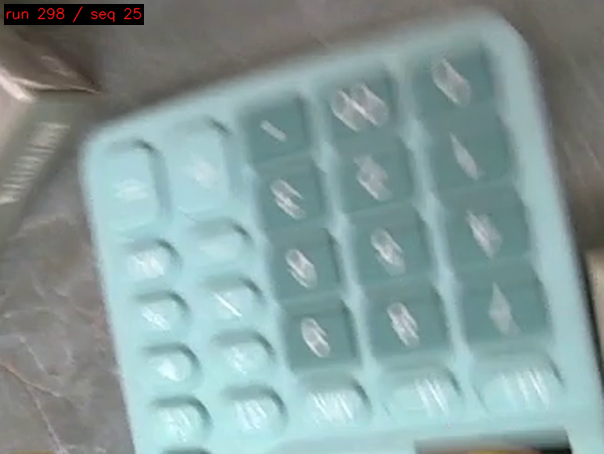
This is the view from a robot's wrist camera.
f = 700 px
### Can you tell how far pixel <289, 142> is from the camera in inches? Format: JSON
{"answer_in": 6.6}

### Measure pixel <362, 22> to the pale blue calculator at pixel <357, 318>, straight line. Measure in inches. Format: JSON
{"answer_in": 2.9}

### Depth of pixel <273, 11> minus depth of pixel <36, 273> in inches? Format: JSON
{"answer_in": -1.5}

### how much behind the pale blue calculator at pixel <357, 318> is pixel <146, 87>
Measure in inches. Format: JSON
{"answer_in": 1.1}

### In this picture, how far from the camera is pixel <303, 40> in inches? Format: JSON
{"answer_in": 7.1}

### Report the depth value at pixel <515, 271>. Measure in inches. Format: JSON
{"answer_in": 6.1}

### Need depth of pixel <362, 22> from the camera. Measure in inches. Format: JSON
{"answer_in": 6.9}

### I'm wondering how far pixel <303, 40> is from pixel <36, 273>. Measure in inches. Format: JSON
{"answer_in": 4.4}

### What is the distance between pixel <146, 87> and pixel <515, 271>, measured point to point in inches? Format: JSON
{"answer_in": 4.3}

